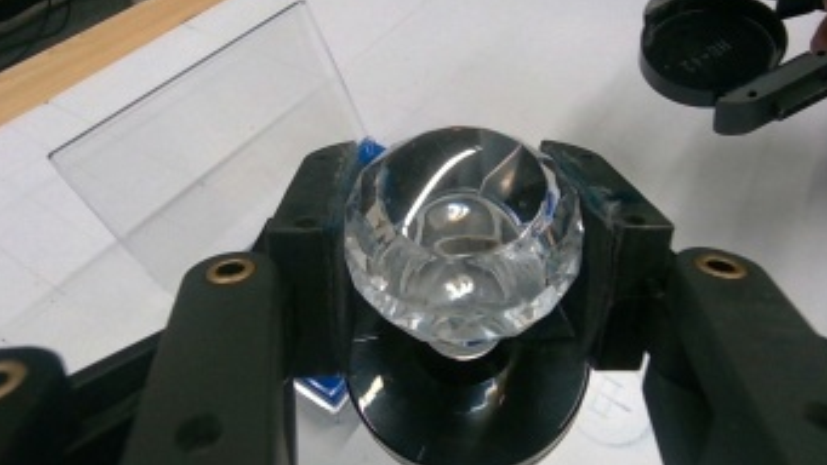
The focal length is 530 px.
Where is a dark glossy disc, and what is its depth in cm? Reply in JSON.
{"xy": [466, 420], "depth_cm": 9.4}
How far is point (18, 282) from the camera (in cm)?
26.1
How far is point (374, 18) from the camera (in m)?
0.43
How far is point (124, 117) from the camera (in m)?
0.20
